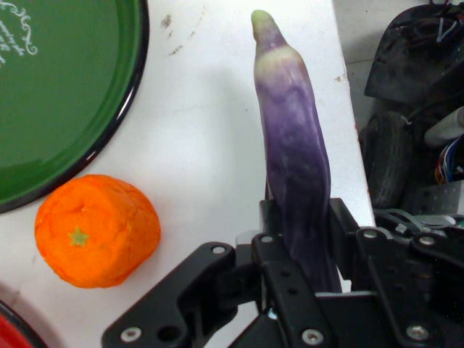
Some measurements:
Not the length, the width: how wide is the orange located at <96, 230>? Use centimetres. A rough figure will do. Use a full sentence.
To grasp the orange located at <96, 230>, the gripper must open about 7 cm.

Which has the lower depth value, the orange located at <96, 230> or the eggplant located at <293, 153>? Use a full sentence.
Comparing the orange located at <96, 230> with the eggplant located at <293, 153>, the nearer to the camera is the eggplant.

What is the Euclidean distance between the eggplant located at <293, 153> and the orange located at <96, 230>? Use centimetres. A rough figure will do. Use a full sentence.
The distance separating the eggplant located at <293, 153> and the orange located at <96, 230> is roughly 11 cm.

